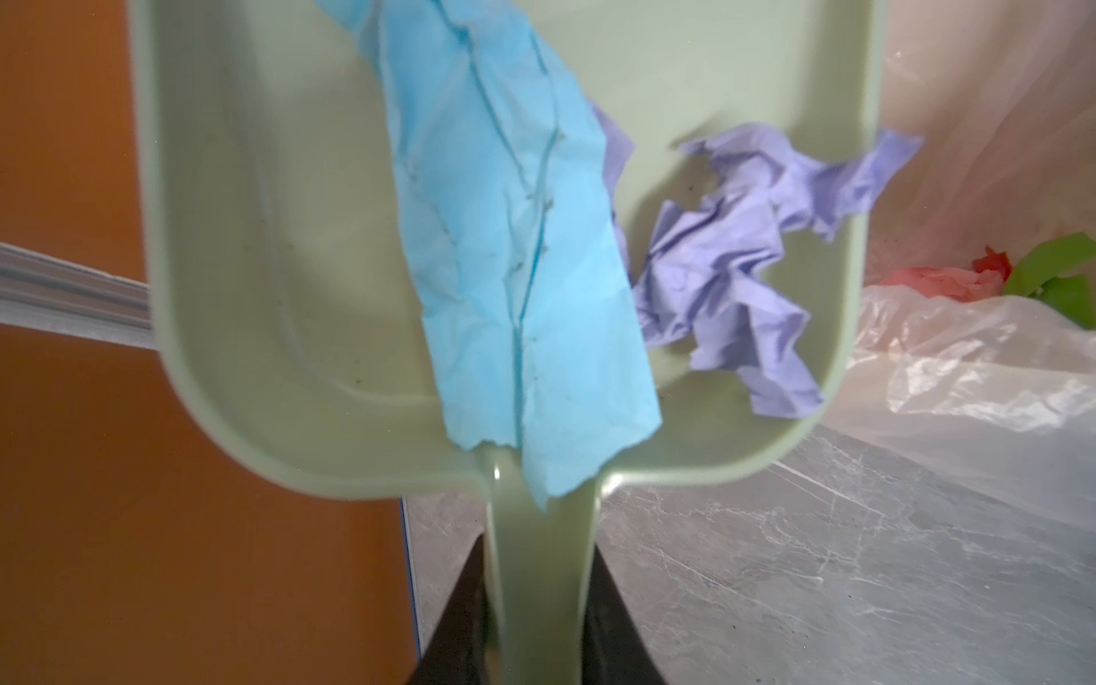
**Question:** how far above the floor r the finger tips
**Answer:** 334 millimetres

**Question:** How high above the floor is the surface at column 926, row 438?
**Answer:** 252 millimetres

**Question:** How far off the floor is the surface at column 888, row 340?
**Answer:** 275 millimetres

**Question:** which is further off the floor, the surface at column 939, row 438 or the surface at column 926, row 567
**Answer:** the surface at column 939, row 438

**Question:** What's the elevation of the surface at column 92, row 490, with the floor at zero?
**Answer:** 290 millimetres

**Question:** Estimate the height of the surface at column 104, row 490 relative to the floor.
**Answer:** 283 millimetres

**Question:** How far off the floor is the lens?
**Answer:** 427 millimetres

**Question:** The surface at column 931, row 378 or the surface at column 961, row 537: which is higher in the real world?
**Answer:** the surface at column 931, row 378

